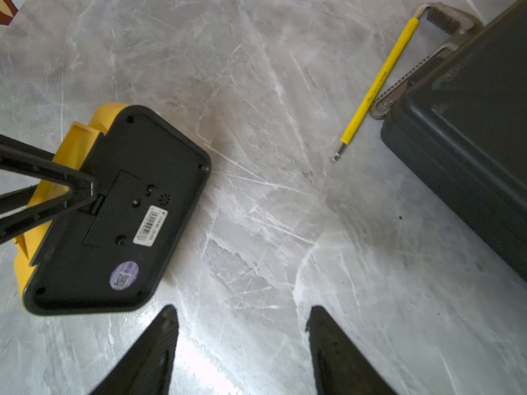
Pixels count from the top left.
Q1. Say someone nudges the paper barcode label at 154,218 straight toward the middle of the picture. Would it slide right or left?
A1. right

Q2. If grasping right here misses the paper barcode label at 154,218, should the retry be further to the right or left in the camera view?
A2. left

